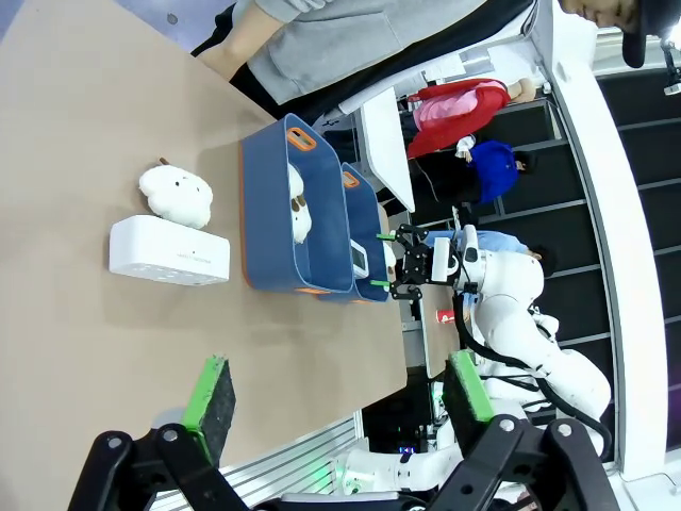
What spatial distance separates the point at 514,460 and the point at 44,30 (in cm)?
52.0

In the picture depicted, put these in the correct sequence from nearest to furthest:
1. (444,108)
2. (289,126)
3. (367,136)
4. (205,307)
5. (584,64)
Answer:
1. (205,307)
2. (289,126)
3. (367,136)
4. (444,108)
5. (584,64)

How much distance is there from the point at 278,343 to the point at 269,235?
0.185m

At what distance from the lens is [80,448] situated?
277 millimetres

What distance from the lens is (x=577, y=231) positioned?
3777 mm

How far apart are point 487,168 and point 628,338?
2.324m

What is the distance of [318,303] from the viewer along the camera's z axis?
75.9cm

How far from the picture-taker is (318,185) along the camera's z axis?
0.748 metres

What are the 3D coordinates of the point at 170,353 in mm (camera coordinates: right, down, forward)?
(-199, 109, 414)

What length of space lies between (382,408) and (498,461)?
2.203 m

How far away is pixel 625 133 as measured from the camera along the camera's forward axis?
337.1 centimetres

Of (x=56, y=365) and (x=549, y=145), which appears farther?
(x=549, y=145)

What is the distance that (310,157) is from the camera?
0.722m

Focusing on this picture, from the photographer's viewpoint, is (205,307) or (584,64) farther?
(584,64)

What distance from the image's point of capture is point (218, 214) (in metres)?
0.535

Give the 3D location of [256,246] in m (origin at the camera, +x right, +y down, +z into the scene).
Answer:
(-0.121, -0.022, 0.553)

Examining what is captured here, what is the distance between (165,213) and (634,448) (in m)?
4.480

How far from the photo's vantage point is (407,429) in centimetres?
205.8

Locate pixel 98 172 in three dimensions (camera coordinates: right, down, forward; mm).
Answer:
(-262, -96, 355)

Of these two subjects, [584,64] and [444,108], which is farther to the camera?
[584,64]

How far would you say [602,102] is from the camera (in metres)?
3.522

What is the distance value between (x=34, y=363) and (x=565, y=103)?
4977 millimetres

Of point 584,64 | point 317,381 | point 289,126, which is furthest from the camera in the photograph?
point 584,64
